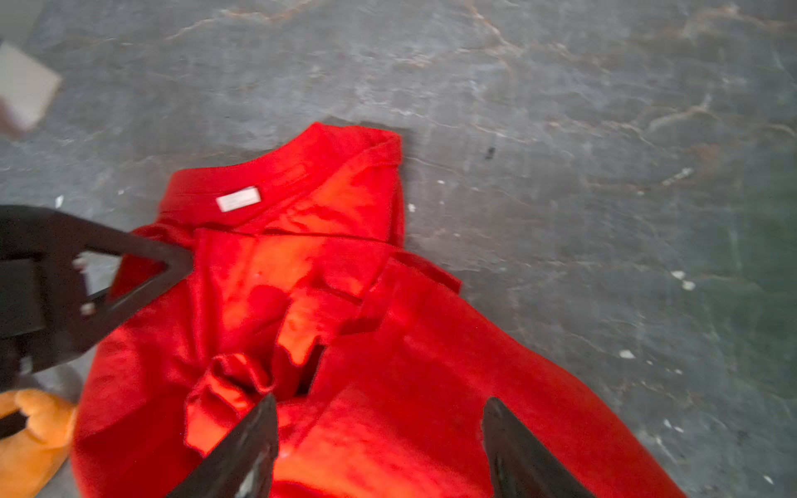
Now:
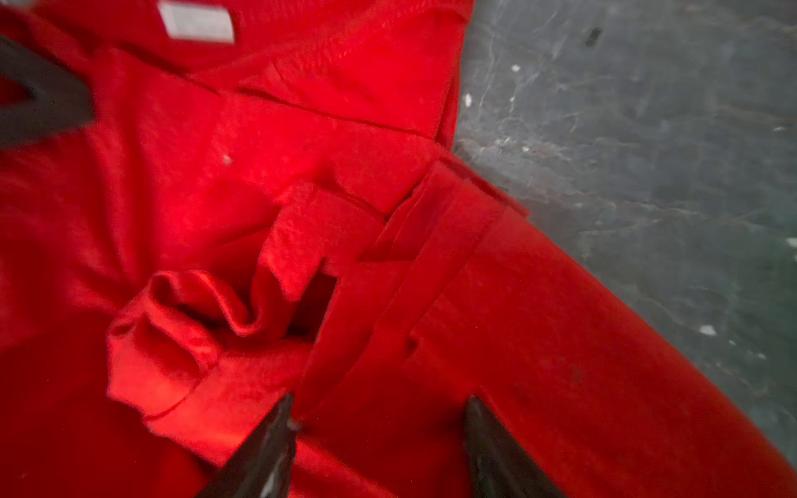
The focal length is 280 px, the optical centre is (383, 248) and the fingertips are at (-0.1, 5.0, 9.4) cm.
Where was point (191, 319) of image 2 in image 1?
[235, 385]
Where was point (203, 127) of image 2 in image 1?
[244, 259]
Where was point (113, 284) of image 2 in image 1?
[192, 367]
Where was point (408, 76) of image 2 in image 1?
[365, 205]
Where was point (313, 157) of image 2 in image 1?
[310, 266]
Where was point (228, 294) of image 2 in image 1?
[256, 366]
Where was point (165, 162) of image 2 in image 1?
[224, 284]
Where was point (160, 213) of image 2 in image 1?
[220, 317]
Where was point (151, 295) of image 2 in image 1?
[211, 372]
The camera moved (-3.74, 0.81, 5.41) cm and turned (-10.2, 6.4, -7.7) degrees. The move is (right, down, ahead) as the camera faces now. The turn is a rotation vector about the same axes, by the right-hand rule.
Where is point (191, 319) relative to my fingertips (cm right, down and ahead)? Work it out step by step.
Same point in image 1: (235, 385)
Lens distortion: small
Corrected for the turn = (235, 385) rotated by (10.2, -6.4, 7.7) degrees = (189, 312)
Disparity in y = 312 - 319 = -7 px, too small to triangulate
Estimated depth ≈ 9.5 cm
Right of the camera ≈ -6.5 cm
Down from the camera ≈ 2.2 cm
Offset = (right, down, depth) - fingertips = (-6.5, 2.2, 9.5) - (-0.1, 5.0, 9.4) = (-6.4, -2.8, 0.1) cm
Between the fingers? no
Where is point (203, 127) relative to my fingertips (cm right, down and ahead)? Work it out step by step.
Same point in image 1: (244, 259)
Lens distortion: small, but non-square pixels can throw off triangulation
Estimated depth ≈ 12.3 cm
Right of the camera ≈ -7.9 cm
Down from the camera ≈ -5.0 cm
Offset = (right, down, depth) - fingertips = (-7.9, -5.0, 12.3) - (-0.1, 5.0, 9.4) = (-7.8, -10.0, 2.9) cm
Between the fingers? no
